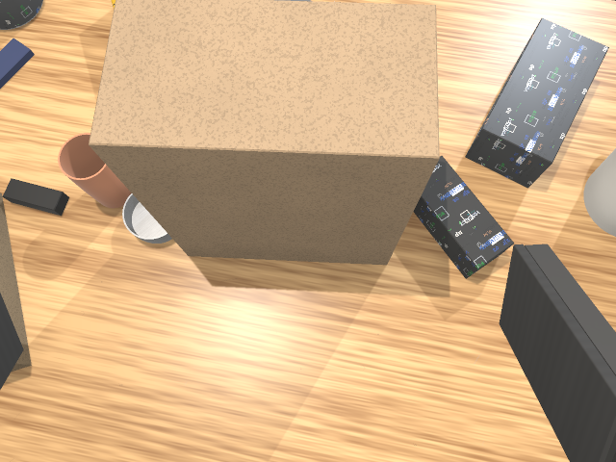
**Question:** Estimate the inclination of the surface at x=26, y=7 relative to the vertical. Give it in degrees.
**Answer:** 0

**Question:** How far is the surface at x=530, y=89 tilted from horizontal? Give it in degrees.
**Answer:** 0

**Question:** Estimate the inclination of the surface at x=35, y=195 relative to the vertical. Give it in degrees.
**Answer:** 90

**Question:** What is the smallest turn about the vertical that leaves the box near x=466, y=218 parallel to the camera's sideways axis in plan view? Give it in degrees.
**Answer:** 56

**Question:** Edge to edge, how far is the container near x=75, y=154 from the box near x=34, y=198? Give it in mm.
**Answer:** 25

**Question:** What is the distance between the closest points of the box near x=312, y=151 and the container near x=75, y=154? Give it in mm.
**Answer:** 58

